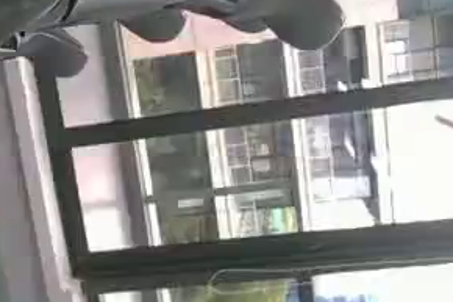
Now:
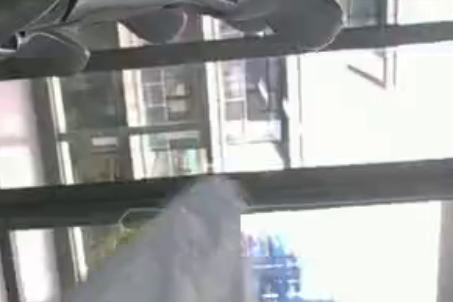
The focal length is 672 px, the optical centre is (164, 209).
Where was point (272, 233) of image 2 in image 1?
[365, 292]
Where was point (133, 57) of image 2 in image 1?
[215, 116]
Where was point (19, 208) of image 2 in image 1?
[108, 270]
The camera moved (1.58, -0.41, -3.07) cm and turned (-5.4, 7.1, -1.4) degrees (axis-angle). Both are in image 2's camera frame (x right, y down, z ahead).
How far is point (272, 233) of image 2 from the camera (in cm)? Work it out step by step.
Match in image 1: (365, 292)
Lens distortion: small
Without the rotation = (365, 292) rotated by (5.4, -7.1, 1.4) degrees = (275, 230)
Shift in x = 275 - 272 = 3 px, too small to triangulate
Depth by eye ≈ 219.6 cm
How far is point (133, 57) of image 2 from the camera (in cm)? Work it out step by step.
Match in image 1: (215, 116)
Lens distortion: small
Without the rotation = (215, 116) rotated by (5.4, -7.1, 1.4) degrees = (135, 51)
Shift in y = 51 - 57 = -6 px, too small to triangulate
Depth by eye ≈ 216.6 cm
